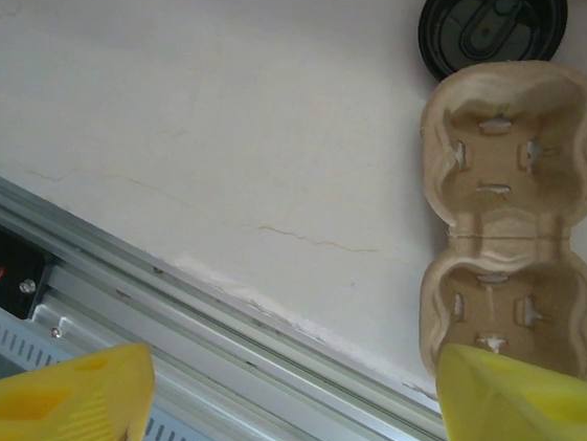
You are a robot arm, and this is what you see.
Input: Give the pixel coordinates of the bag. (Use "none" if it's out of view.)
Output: none
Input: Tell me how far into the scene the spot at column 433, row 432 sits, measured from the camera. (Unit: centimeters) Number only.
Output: 31.2
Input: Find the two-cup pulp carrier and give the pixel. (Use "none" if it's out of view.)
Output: column 511, row 210
